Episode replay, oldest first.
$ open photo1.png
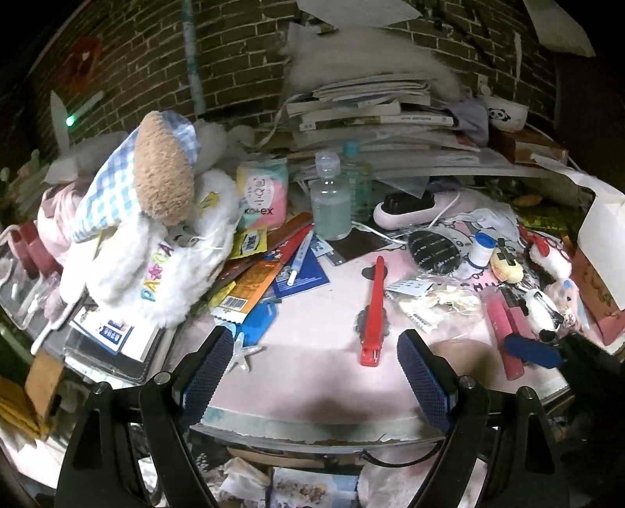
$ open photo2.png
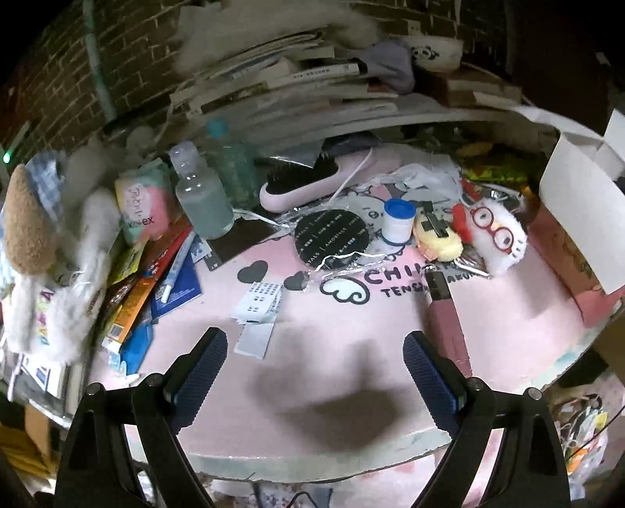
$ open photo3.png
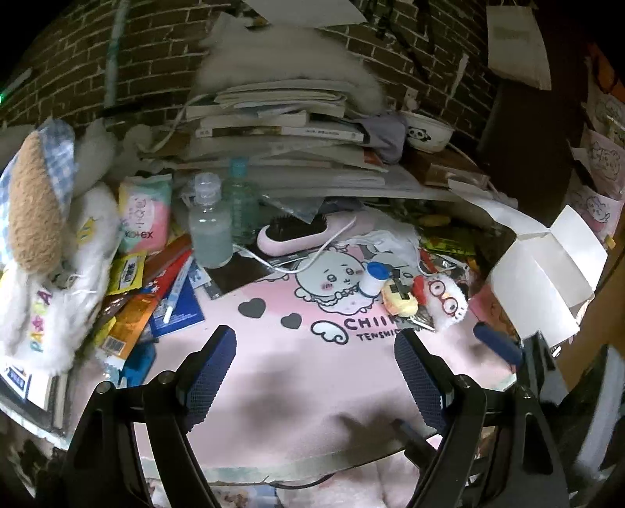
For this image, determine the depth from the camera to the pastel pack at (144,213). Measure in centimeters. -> 22.0 cm
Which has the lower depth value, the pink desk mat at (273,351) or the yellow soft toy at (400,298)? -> The pink desk mat
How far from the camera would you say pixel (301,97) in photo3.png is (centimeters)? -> 27.7 cm
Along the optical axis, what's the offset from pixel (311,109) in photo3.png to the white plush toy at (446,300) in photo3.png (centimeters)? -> -8.0 cm
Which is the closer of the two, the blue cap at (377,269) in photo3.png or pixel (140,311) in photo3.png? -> Pixel (140,311) in photo3.png
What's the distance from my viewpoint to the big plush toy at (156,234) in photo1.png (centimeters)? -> 16.5 cm
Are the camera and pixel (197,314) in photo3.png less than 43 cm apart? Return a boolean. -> True
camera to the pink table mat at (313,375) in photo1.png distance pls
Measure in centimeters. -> 17.6 cm
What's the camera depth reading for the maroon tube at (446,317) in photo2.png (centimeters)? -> 14.4 cm
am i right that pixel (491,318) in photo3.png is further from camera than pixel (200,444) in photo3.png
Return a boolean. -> True
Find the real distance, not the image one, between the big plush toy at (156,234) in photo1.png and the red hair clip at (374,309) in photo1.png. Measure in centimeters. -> 19.6 cm
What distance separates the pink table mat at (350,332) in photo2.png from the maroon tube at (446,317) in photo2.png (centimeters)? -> 6.8 cm
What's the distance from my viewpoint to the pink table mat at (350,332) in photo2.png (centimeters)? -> 16.6 cm
